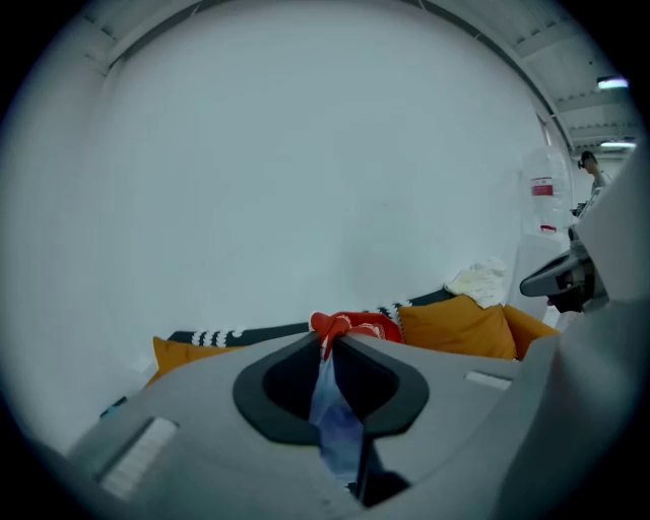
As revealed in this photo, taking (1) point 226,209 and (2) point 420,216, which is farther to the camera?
(2) point 420,216

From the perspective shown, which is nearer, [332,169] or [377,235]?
[332,169]

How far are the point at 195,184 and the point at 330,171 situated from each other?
448mm

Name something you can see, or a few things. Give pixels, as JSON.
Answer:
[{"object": "garment", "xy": [334, 416]}]

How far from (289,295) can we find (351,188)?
0.400 metres

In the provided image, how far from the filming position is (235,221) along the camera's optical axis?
435 millimetres

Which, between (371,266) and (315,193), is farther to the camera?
(371,266)

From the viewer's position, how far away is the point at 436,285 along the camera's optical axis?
1.823 feet

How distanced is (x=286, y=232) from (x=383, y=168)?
1.226 ft

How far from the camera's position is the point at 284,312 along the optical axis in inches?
20.18

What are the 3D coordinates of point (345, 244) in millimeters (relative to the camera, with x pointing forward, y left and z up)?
(483, -73, 39)

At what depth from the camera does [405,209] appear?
0.476 meters

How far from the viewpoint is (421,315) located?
1.376ft

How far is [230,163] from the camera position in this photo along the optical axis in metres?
0.394

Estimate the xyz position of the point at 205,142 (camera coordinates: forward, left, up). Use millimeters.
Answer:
(366, 393, 383)

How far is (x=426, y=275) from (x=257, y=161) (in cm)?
72.3

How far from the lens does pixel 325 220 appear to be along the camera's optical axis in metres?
0.461

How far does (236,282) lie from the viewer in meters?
0.475
